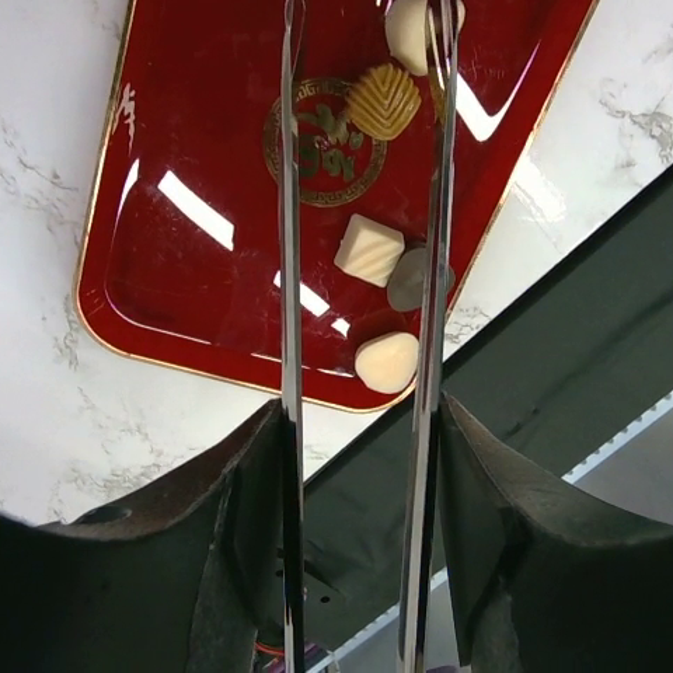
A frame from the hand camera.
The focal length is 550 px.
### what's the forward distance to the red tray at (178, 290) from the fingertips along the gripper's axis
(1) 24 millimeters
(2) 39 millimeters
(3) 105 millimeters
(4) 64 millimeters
3

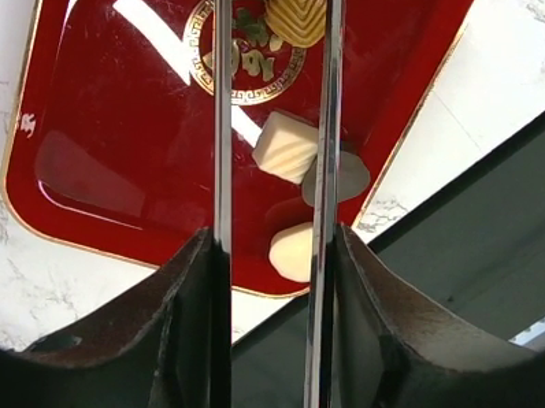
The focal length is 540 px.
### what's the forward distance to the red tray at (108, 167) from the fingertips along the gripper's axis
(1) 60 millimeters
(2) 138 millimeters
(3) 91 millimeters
3

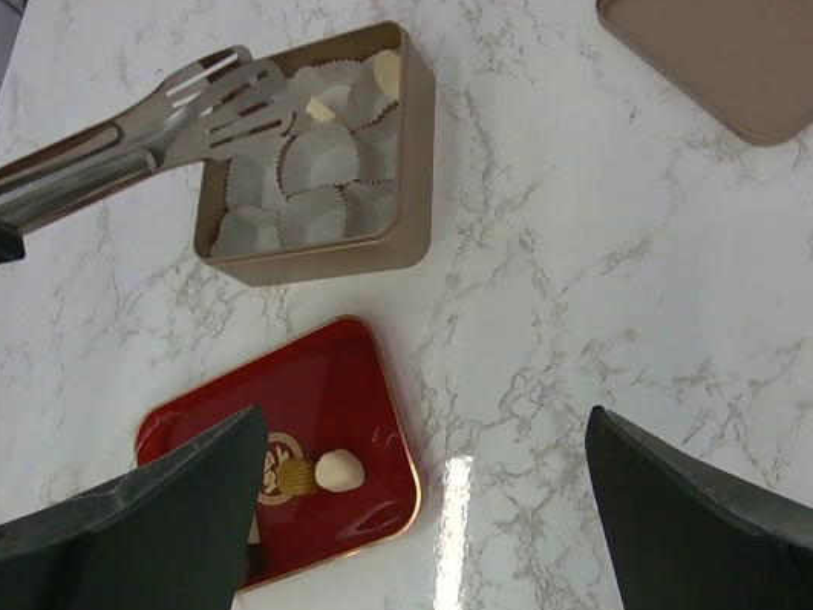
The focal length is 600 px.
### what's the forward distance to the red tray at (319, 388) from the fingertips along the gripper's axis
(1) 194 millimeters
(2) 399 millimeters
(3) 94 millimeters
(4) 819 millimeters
1

